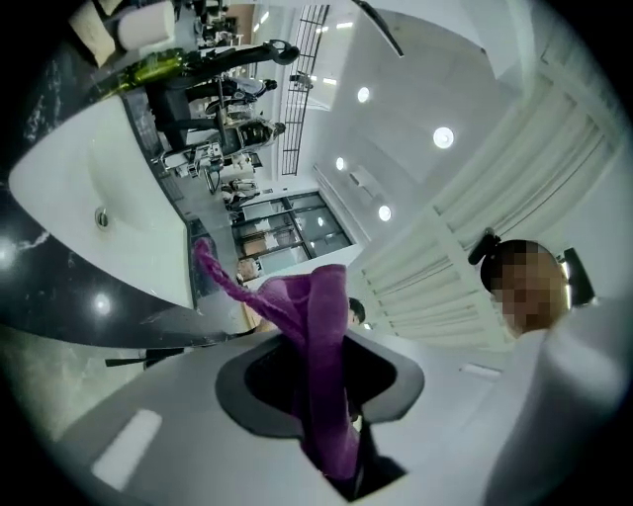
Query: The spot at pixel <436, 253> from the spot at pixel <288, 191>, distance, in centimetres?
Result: about 605.6 cm
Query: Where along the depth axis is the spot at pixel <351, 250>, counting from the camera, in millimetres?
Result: about 5450 mm
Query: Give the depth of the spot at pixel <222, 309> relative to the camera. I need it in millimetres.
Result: about 521 mm
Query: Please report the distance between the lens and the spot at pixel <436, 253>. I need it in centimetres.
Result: about 151.4 cm
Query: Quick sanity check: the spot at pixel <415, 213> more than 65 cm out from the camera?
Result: yes
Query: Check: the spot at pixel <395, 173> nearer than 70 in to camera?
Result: no
